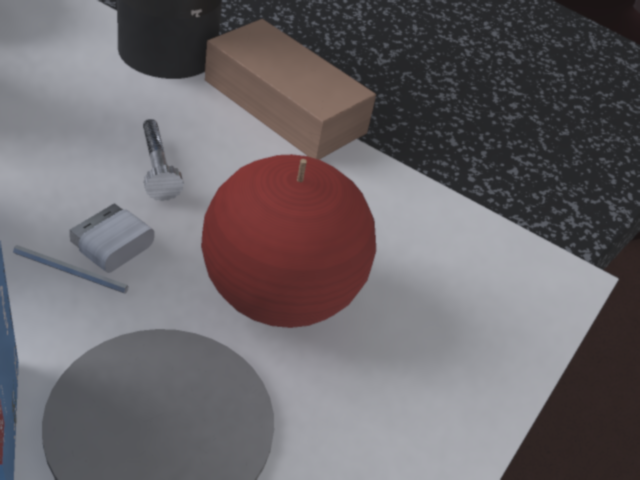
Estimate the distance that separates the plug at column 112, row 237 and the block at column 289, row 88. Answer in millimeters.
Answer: 136 millimeters
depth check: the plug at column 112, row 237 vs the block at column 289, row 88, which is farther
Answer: the block
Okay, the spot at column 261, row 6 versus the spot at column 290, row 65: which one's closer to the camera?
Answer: the spot at column 290, row 65
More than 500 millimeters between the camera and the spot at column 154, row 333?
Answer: no
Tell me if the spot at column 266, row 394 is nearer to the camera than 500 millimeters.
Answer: yes
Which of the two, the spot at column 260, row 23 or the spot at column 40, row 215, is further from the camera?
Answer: the spot at column 260, row 23
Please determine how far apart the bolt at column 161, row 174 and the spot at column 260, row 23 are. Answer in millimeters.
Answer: 139 millimeters
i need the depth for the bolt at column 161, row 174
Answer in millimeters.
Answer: 423 millimeters
